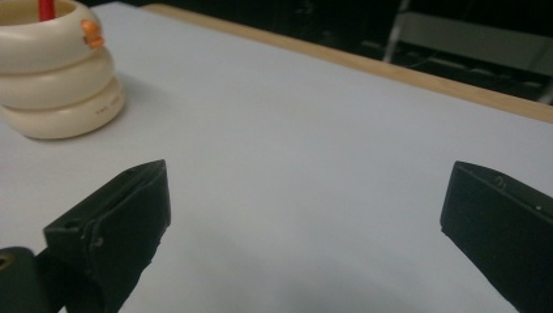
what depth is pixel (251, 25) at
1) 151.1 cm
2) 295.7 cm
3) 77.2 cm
1
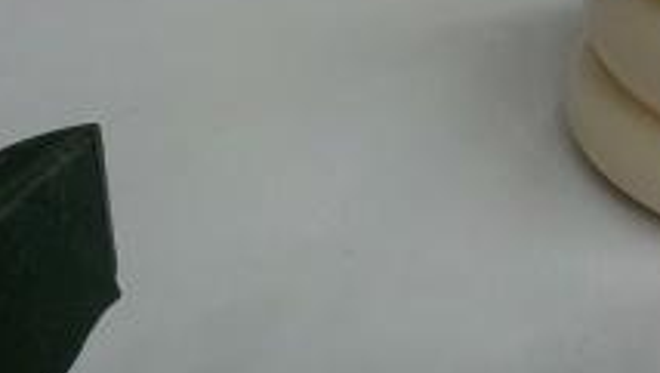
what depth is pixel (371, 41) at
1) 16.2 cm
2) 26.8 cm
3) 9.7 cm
2
